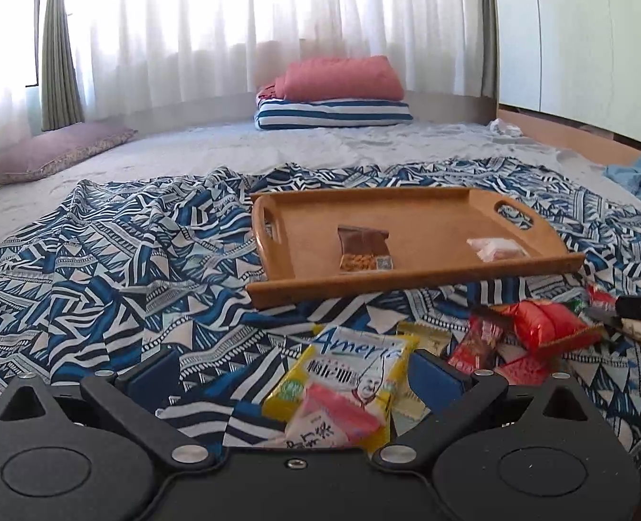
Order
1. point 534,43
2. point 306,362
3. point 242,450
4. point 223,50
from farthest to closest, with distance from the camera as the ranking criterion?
point 223,50 → point 534,43 → point 306,362 → point 242,450

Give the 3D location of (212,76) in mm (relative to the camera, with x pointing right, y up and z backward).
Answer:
(-504, 883, -1479)

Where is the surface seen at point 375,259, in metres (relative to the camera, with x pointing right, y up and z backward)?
(0.053, 0.001, -0.336)

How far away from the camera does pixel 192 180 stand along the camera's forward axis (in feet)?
2.145

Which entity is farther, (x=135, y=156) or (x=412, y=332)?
(x=135, y=156)

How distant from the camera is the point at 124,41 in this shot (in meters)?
1.284

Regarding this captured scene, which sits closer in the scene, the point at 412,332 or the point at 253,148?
the point at 412,332

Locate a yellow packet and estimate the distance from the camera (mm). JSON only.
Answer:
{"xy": [347, 374], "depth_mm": 201}

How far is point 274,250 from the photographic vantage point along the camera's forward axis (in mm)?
331

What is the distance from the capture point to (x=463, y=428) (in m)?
0.068

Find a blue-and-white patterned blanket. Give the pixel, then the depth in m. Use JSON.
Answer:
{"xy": [85, 270], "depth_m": 0.344}

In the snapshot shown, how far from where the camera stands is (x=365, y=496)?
0.162 feet

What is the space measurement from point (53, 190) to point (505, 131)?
1619 millimetres

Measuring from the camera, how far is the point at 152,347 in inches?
9.28

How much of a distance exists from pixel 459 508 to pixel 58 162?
55.34 inches

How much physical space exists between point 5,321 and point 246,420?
0.285 metres

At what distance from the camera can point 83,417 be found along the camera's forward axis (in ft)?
0.236

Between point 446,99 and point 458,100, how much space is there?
7.2 cm

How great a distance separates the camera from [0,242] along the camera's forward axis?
428mm
